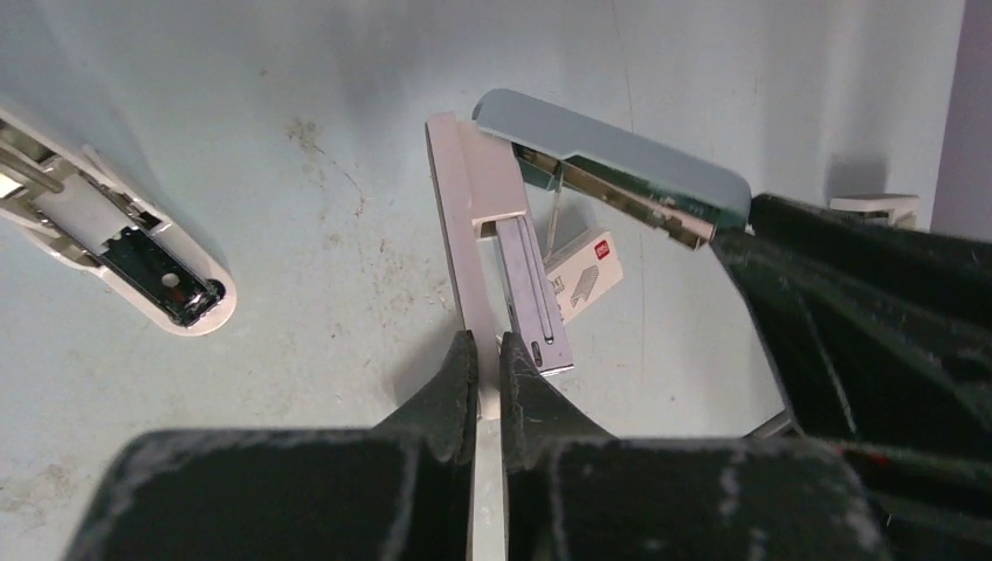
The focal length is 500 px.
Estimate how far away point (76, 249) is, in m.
0.141
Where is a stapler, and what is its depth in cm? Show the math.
Location: (74, 205)
Opposite edges: (68, 266), (135, 186)
Apparent span = √((135 − 68)² + (266 − 186)²) = 104 px
Real span ≈ 2.9 cm
Depth = focal length × real span ÷ apparent span = 500 × 2.9 ÷ 104 = 13.9 cm
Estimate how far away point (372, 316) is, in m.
0.214
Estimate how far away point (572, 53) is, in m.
0.241
